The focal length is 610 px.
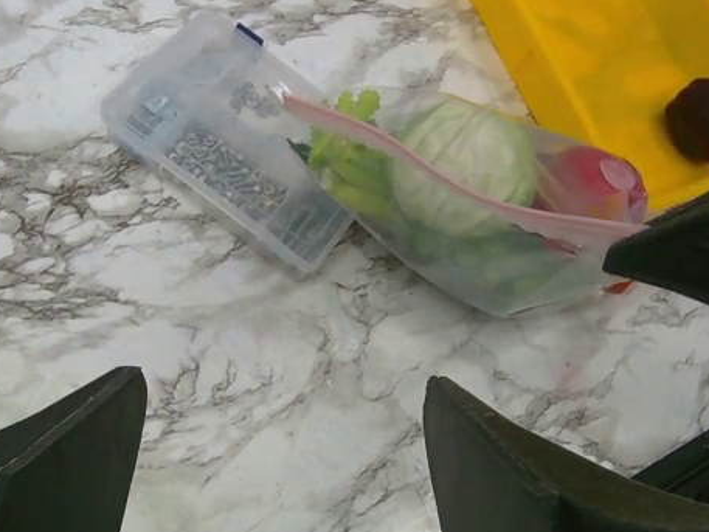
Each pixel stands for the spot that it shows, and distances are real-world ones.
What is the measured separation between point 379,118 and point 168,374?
0.230 meters

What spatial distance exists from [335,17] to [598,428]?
444 millimetres

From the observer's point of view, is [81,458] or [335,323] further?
[335,323]

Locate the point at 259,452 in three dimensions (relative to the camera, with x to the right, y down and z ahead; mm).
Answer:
(-68, 134, 426)

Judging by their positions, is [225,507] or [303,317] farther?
[303,317]

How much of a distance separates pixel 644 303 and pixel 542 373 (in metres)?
0.140

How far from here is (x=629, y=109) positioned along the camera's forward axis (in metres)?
0.673

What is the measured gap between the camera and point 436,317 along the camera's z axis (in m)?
0.512

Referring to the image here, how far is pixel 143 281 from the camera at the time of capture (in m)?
0.445

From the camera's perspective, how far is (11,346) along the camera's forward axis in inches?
15.69

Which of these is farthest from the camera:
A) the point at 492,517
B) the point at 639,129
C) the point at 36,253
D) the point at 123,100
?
the point at 639,129

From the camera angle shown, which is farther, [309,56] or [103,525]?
[309,56]

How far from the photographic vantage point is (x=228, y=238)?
0.479m

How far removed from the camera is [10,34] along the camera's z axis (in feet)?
1.590

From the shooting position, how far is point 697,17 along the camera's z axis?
0.689 meters

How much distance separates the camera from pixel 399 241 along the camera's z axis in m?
0.430

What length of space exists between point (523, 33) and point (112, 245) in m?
0.419

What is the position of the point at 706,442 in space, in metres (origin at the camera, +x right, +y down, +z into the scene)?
(0.313, 0.158, 0.553)

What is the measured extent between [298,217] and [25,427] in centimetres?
39.7

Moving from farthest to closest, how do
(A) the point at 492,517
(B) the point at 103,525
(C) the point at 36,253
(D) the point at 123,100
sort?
(D) the point at 123,100 → (C) the point at 36,253 → (B) the point at 103,525 → (A) the point at 492,517

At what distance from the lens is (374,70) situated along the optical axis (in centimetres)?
58.8

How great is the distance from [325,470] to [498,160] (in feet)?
0.806

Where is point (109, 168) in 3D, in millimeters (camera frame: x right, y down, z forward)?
(-193, -77, 469)
